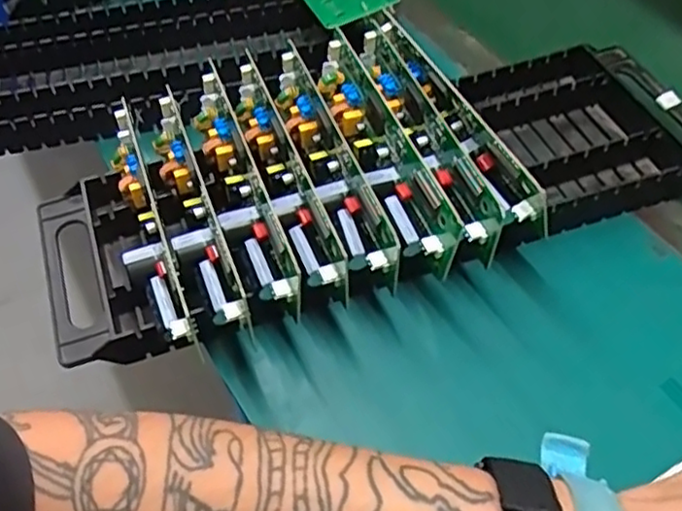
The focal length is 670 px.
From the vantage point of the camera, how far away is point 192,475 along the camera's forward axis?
0.842 ft

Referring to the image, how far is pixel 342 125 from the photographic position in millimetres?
479

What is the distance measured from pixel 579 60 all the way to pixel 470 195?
0.208m

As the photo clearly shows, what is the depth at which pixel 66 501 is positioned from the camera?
0.249 m

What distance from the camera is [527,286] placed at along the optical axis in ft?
1.533

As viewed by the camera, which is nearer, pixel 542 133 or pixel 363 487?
pixel 363 487

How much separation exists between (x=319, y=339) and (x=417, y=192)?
0.109m

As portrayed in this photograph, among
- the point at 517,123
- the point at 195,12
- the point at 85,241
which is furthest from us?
the point at 195,12

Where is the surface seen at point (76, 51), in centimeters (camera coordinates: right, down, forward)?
(-23.9, -18.5, 58.4)

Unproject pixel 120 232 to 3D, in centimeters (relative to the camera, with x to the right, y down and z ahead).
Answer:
(-15.9, -1.6, 46.8)

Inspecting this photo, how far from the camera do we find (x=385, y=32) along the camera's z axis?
491mm

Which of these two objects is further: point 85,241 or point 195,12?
point 195,12

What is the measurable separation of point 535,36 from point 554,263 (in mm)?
251

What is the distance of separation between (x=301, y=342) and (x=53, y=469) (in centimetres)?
19.6

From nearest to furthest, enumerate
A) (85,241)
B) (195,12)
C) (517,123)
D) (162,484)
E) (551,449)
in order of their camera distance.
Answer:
(162,484), (551,449), (85,241), (517,123), (195,12)

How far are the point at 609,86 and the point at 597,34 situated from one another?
0.112m

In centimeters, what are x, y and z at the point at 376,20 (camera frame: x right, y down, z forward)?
(2.4, -16.9, 49.1)

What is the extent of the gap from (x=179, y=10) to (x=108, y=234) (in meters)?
0.250

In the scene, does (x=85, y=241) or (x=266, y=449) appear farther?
(x=85, y=241)

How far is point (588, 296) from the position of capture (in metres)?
0.463

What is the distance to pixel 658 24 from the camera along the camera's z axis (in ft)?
2.065

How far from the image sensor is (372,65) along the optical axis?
501 mm

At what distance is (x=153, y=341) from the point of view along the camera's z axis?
402 millimetres
